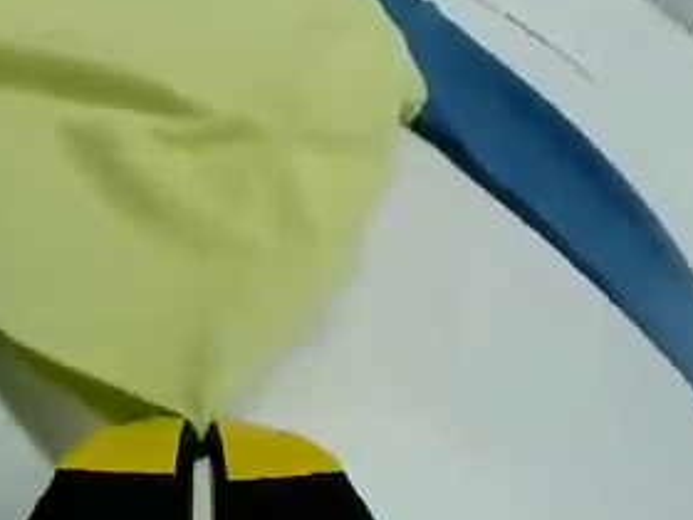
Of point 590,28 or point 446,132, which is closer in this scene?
point 446,132

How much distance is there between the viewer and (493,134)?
1.025 ft

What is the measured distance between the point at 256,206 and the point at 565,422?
169 mm

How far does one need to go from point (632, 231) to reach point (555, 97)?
0.445 feet

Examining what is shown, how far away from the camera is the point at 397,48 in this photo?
12.64 inches

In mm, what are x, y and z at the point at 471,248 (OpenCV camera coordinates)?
(63, -4, 257)

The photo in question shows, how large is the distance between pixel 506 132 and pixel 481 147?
0.103 feet

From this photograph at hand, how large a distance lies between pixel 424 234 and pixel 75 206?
0.158 metres

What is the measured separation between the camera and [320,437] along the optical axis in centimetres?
18.0

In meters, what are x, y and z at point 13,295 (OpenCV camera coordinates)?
(-0.115, 0.016, 0.158)

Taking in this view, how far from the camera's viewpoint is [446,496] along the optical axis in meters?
0.182

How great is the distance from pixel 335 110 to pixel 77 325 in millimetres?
165

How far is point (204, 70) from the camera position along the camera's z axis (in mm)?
239

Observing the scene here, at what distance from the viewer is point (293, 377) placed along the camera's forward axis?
189 millimetres

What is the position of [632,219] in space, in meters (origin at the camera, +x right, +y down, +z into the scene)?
(0.197, -0.020, 0.319)

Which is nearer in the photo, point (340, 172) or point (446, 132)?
point (340, 172)

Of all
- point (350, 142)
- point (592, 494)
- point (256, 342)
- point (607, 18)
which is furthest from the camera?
point (607, 18)

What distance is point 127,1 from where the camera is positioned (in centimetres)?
25.6

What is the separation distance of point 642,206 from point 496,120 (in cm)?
12.8

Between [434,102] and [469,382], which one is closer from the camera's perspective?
[469,382]

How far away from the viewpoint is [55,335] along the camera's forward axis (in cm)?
15.3

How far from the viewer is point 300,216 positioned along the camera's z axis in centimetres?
20.4

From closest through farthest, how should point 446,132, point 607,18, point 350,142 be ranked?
point 350,142
point 446,132
point 607,18
